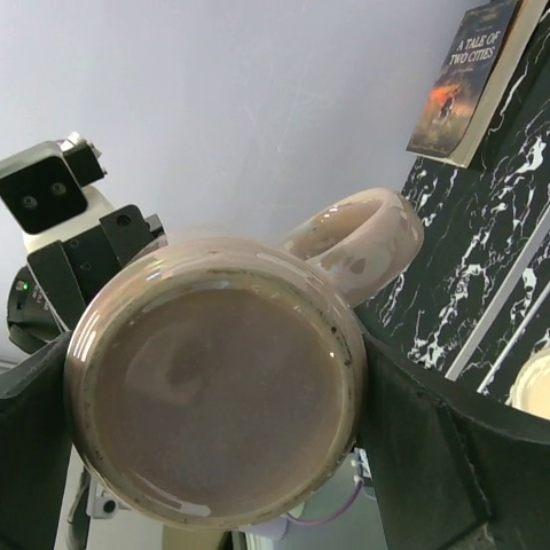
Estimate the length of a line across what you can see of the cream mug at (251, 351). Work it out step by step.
Actual size ≈ 7.4 cm
Opposite edges: (221, 237), (294, 506)
Size in the image = √((294 − 221)² + (506 − 237)²) = 279 px
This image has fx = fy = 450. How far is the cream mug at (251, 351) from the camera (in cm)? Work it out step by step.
Depth = focal length × actual size ÷ size in the image = 450 × 7.4 ÷ 279 = 11.9 cm
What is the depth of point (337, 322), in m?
0.11
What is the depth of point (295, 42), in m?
0.67
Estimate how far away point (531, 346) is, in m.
0.44
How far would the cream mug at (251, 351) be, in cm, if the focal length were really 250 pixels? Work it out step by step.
Depth = focal length × actual size ÷ size in the image = 250 × 7.4 ÷ 279 = 6.6 cm
